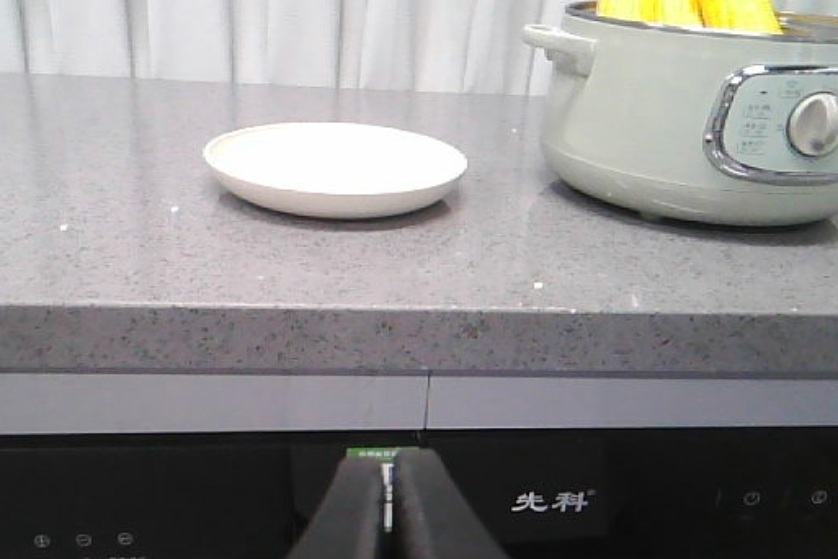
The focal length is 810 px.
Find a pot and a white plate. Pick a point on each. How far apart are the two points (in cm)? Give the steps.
Pot: at (701, 125), depth ≈ 52.4 cm
White plate: at (327, 170), depth ≈ 64.3 cm
Difference across the image ≈ 25.0 cm
Depth difference = 64.3 - 52.4 = 11.9 cm
Total distance = sqrt(difference across the image^2 + depth difference^2) = sqrt(25.0^2 + 11.9^2) = 27.7 cm
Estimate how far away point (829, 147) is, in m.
0.513
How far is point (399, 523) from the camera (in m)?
0.102
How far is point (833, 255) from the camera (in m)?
0.541
